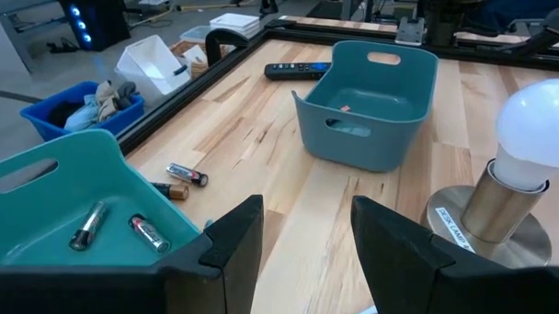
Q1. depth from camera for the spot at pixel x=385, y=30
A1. 69.5 centimeters.

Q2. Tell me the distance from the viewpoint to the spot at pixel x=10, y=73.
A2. 262.5 centimeters.

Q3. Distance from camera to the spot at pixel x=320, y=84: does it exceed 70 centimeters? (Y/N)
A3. N.

